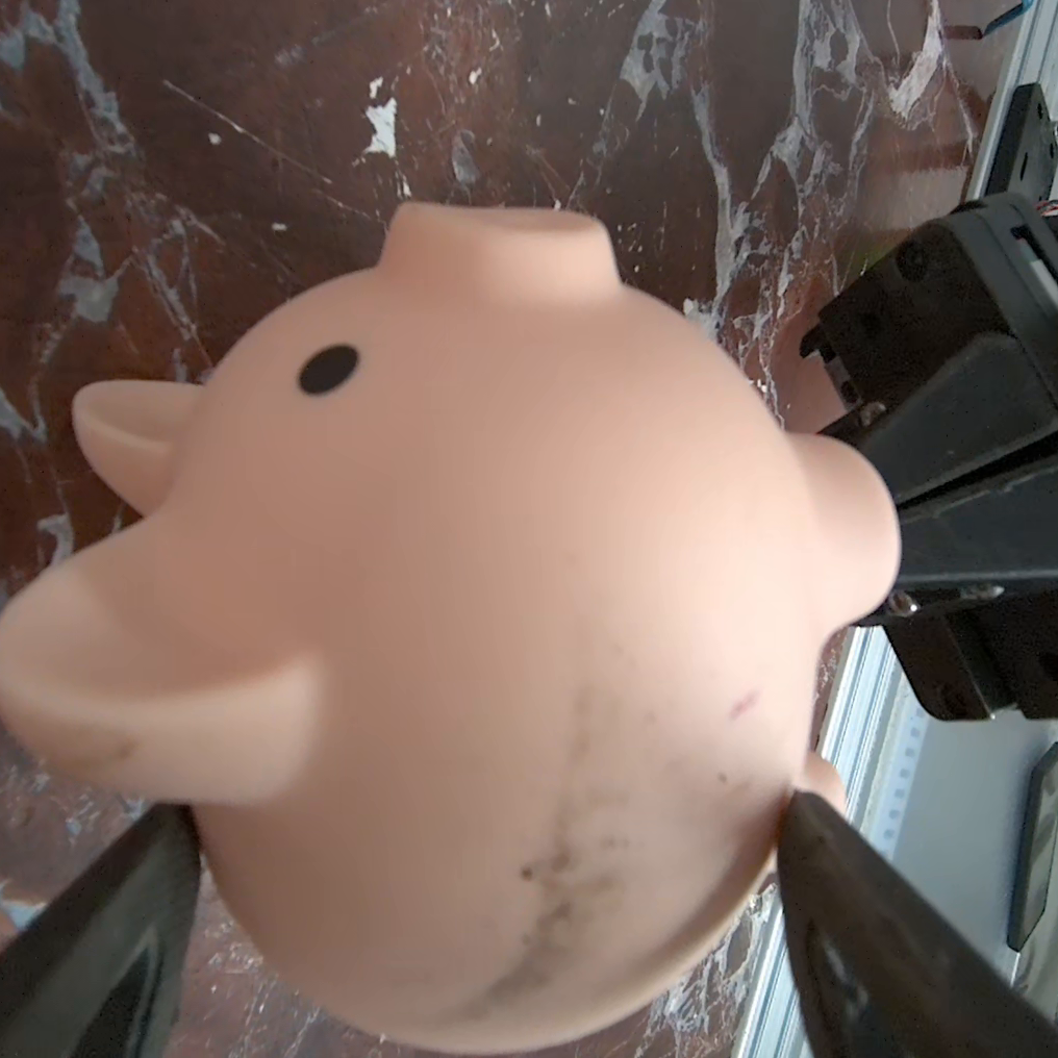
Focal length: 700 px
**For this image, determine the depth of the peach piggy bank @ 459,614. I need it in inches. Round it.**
3 in.

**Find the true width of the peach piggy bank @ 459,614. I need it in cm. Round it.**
9 cm.

